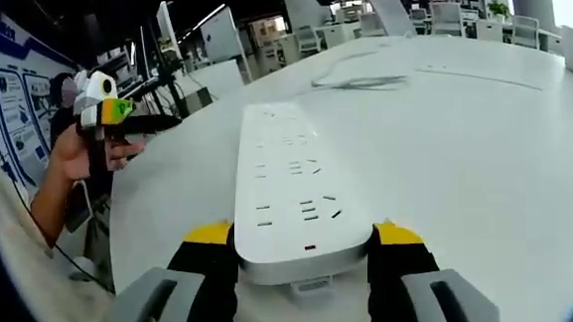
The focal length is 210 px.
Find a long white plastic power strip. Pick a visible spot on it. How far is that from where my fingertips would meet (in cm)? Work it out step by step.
Where the fingertips would meet: at (320, 216), depth ~ 12.8 cm
Long white plastic power strip: at (296, 188), depth ~ 12.4 cm
Ahead = object depth - fingertip depth = 12.4 - 12.8 = -0.4 cm
Right of the fingertips ~ -1.5 cm
Down from the fingertips ~ -2.1 cm
Total distance = sqrt(ahead**2 + right**2 + down**2) = sqrt((-0.4)**2 + (-1.5)**2 + (-2.1)**2) = 2.6 cm
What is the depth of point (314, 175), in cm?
13.7
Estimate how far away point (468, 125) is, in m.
0.183
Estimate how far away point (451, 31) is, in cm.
194.1
